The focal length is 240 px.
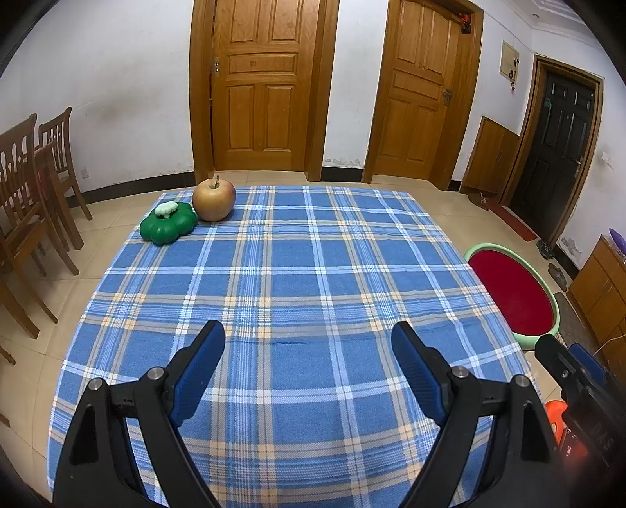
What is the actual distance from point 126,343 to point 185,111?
1712 millimetres

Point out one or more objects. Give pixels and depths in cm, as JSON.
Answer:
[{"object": "green pumpkin-shaped toy", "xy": [169, 223], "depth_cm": 30.5}, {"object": "blue plaid tablecloth", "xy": [297, 274], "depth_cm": 28.5}, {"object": "apple", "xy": [214, 200], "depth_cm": 32.6}]

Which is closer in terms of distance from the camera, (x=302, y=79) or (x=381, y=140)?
(x=302, y=79)

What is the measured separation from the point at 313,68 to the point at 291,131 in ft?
1.839

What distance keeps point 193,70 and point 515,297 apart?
6.438 feet

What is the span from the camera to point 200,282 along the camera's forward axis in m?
0.260

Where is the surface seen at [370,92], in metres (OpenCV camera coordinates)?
(0.441, -1.214, 1.419)

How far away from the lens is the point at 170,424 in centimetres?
4.6

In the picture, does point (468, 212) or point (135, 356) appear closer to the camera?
point (135, 356)

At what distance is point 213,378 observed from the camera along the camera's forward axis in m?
0.176

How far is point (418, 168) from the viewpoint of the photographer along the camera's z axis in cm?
214.5

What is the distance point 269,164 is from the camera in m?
1.915

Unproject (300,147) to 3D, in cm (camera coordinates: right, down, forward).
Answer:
(-8.1, -91.6, 183.9)

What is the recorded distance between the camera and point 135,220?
1.303 meters

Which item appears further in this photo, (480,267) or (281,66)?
(281,66)

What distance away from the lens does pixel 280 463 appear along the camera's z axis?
12.9cm

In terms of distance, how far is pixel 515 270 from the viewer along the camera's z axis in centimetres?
38.8

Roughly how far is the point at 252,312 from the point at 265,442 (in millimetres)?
130
